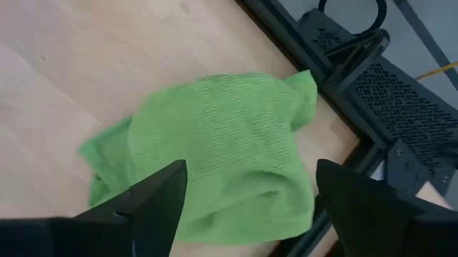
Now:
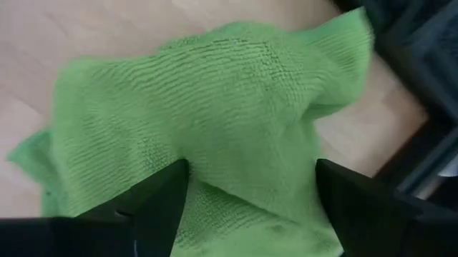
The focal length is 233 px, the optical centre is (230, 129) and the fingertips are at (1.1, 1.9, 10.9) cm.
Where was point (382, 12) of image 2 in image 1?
[321, 71]
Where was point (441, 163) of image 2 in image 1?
[368, 170]
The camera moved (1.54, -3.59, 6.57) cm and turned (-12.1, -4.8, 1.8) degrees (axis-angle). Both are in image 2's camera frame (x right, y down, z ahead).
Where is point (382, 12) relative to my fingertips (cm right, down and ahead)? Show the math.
Match in image 1: (321, 71)
Lens distortion: small
With the camera's turn undone = (321, 71) rotated by (12.1, 4.8, -1.8) degrees = (350, 8)
Disparity in x = 350 - 382 = -32 px
Pixels from centre = 350 - 230 = 120 px
Depth = (focal length · move right - pixels from centre · move ahead) / disparity = (233 · 1.54 - 120 · 6.57) / (-32) = (358.82 - 788.4) / (-32) = -429.58 / (-32) = 13.4 cm
Right of the camera = (x - centre x) · depth / focal length = (382 - 230) · 13.4 / 233 = 8.7 cm
Down from the camera = (y - centre y) · depth / focal length = (12 - 129) · 13.4 / 233 = -6.7 cm
From the fingertips = (right, down, depth) - fingertips = (8.7, -6.7, 13.4) - (1.1, 1.9, 10.9) = (7.6, -8.6, 2.5) cm
Would the fingertips close on that exact spot? no
